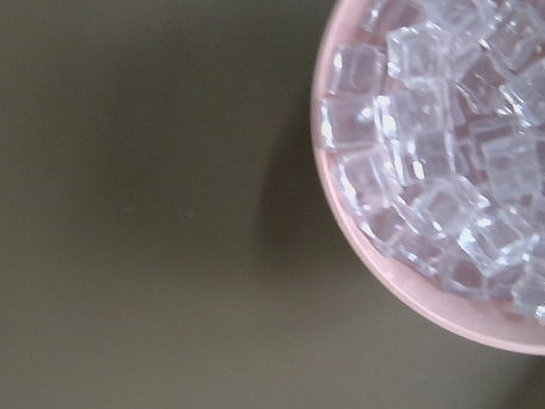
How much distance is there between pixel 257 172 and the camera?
0.321 metres

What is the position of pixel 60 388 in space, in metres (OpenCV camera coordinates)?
(-0.129, 0.112, 0.340)

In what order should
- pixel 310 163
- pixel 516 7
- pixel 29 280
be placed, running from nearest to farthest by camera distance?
pixel 516 7 < pixel 310 163 < pixel 29 280

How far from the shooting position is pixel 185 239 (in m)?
0.327

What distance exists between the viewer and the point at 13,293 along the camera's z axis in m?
0.340

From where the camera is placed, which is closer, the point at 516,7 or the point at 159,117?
the point at 516,7

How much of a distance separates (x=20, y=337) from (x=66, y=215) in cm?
8.1

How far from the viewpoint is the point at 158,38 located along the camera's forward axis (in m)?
0.323

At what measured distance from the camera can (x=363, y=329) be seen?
31.9cm

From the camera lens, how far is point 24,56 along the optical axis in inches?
13.06

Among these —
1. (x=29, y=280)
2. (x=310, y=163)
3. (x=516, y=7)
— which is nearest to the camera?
(x=516, y=7)

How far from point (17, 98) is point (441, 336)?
28.6cm

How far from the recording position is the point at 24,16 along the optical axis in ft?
1.084

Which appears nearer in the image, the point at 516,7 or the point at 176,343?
the point at 516,7

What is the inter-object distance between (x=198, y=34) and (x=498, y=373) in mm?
260

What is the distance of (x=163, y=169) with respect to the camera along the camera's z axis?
1.072 ft

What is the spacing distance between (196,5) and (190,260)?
0.484 feet

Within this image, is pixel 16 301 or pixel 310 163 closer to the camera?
pixel 310 163

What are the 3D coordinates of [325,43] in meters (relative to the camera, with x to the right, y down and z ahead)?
(0.021, -0.064, 0.219)

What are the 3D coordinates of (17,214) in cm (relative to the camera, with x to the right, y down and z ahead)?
(-15.4, 0.6, 33.7)

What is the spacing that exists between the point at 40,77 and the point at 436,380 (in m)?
0.293

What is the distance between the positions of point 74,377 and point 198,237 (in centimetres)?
11.5

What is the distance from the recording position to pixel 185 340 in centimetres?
33.0
